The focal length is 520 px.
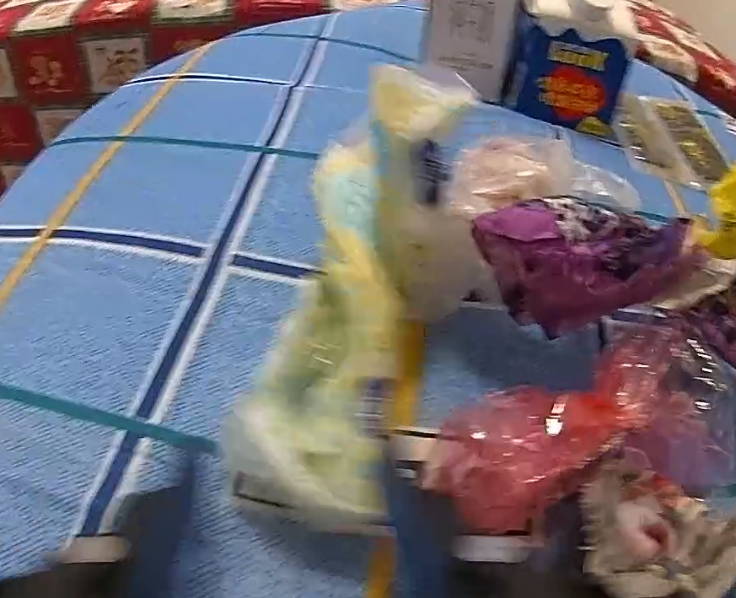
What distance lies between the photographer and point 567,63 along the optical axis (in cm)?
28.8

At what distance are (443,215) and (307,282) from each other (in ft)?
0.218

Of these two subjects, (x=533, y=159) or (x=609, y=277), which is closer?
(x=609, y=277)

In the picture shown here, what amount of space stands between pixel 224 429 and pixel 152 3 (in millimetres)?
552

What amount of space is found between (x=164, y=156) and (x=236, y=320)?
112 millimetres

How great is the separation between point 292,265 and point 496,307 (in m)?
0.081

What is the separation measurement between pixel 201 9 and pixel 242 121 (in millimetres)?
343

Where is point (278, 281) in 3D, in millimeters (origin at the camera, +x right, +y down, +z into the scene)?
(-34, -7, 194)

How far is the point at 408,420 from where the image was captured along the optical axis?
16.4 cm

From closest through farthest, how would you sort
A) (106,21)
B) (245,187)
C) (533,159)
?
(533,159)
(245,187)
(106,21)

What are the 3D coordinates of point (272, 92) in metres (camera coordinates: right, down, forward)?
(-0.054, -0.125, 0.291)

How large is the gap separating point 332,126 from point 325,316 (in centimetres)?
16.9

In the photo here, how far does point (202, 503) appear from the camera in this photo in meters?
0.132

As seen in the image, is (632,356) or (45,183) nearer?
(632,356)

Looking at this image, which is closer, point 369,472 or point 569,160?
point 369,472

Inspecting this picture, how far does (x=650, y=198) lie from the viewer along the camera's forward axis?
0.889ft

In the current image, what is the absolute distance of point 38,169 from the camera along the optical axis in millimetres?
229

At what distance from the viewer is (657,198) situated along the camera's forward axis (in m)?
0.271

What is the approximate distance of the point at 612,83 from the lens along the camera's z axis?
0.965 ft

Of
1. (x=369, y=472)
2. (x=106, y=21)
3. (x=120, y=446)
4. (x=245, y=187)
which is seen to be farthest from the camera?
(x=106, y=21)

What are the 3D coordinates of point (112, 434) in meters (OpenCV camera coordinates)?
(-0.076, 0.041, 0.139)

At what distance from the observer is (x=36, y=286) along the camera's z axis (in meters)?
0.174

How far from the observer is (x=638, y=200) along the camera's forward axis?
10.42 inches
